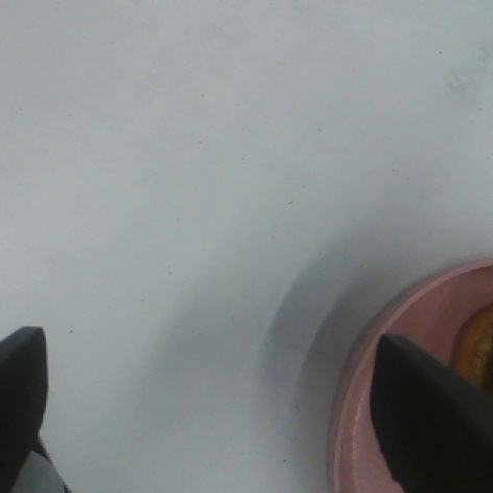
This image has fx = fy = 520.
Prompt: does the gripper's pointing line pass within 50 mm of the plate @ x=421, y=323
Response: No.

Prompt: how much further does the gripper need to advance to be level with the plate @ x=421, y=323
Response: 125 mm.

